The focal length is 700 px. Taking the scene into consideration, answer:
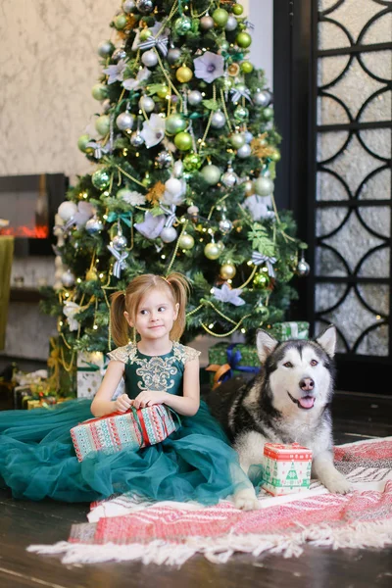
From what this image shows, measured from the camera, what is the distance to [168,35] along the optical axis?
3.49 meters

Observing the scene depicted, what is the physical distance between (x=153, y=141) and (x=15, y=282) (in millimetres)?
2863

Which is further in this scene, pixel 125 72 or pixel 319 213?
pixel 319 213

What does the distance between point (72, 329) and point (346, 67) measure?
2.40 meters

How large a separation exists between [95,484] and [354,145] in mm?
3056

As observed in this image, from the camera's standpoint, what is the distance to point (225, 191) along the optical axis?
11.7 feet

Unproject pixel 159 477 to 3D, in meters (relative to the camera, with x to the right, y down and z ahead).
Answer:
(-0.11, 0.57, 2.19)

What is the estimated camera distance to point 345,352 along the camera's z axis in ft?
14.9

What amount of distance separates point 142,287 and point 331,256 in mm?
2363

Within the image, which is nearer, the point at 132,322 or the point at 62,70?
the point at 132,322

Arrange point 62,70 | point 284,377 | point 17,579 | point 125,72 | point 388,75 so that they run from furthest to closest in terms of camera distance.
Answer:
point 62,70
point 388,75
point 125,72
point 284,377
point 17,579

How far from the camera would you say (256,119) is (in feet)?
12.4

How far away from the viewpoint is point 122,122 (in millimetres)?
3453

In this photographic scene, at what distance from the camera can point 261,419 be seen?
2.44 m

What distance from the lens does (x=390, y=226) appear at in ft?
14.3

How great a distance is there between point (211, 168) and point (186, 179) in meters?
0.14

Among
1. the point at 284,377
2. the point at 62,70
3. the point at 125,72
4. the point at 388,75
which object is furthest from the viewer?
the point at 62,70

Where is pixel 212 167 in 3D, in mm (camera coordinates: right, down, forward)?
(80, -631, 3486)

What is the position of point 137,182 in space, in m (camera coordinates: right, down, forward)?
(-0.30, -0.56, 3.55)

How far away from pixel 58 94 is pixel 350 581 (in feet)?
15.7

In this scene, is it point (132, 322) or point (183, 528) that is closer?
point (183, 528)

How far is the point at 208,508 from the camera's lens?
2.09 meters

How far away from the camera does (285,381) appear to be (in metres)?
2.33
